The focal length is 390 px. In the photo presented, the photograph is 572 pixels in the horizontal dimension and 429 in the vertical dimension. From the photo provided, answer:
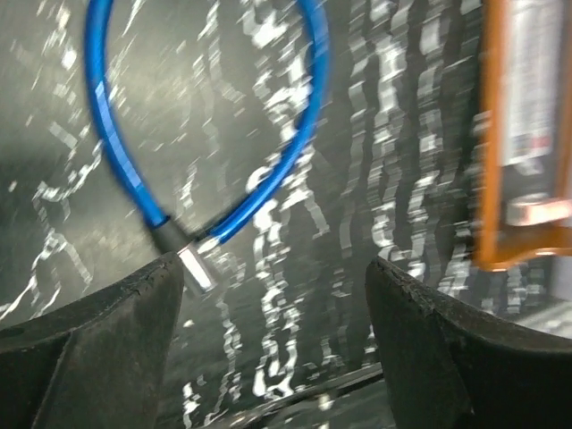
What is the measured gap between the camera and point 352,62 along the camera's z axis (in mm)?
334

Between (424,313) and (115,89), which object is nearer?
(424,313)

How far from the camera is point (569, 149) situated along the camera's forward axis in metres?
0.524

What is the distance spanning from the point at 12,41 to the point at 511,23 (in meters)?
0.450

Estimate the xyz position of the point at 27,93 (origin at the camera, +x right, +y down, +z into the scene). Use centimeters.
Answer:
(-14.9, -7.0, 21.8)

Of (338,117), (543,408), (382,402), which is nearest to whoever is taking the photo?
(543,408)

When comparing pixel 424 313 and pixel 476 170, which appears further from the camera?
pixel 476 170

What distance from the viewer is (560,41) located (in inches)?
18.16

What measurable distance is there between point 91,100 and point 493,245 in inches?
17.44

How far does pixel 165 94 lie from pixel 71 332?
214 millimetres

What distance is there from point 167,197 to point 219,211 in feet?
0.134

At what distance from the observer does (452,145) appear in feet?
1.395

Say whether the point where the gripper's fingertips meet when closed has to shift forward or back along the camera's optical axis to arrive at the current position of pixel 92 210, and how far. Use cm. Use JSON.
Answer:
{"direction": "forward", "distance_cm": 9.8}

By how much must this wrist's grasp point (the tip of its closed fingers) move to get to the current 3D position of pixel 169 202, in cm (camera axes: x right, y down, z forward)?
(-7.7, -2.8, 12.3)

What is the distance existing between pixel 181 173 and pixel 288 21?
5.60 inches

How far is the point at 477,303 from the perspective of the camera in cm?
51.0

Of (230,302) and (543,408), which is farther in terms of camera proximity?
(230,302)

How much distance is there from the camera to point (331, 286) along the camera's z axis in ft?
1.205

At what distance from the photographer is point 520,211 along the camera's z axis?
459 millimetres

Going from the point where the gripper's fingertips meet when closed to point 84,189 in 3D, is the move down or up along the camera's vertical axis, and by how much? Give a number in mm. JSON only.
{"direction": "up", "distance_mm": 35}

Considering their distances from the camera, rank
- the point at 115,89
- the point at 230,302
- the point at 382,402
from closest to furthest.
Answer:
the point at 115,89, the point at 230,302, the point at 382,402

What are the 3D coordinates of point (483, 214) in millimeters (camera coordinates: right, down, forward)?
(226, 1, 444)

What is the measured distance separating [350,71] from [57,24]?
0.221m

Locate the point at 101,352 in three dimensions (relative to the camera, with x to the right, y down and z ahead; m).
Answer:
(-0.040, 0.030, 0.082)

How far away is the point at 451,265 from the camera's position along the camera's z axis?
1.522 feet

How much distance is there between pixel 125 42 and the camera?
0.240 metres

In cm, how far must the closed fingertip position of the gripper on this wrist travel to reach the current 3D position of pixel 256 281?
17.9
